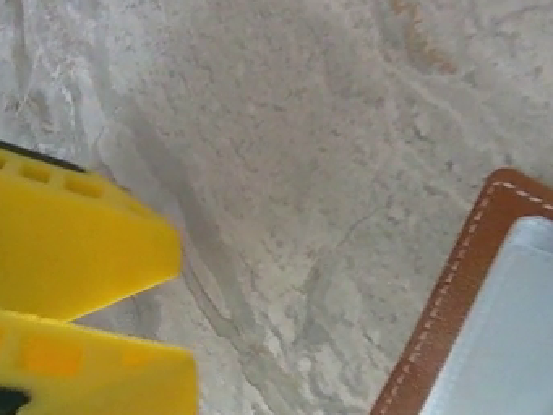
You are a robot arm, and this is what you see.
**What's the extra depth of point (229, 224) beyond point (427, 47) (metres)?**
0.051 metres

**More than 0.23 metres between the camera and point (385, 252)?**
no

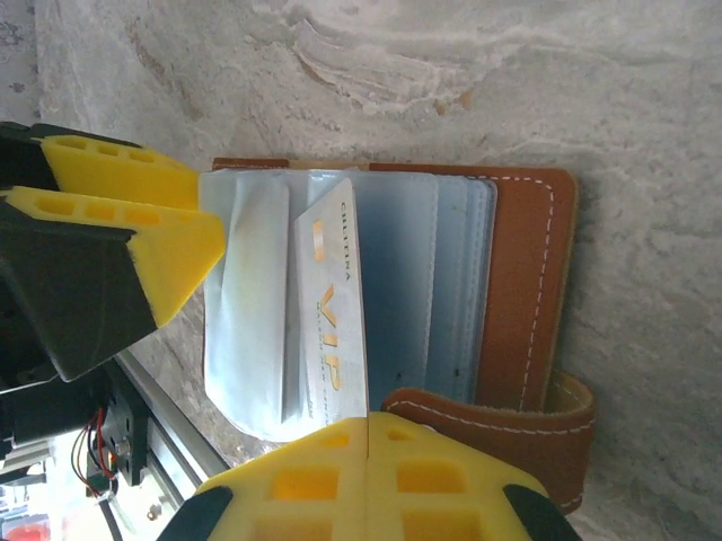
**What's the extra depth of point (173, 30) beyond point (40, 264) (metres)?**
0.104 metres

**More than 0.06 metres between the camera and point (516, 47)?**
yes

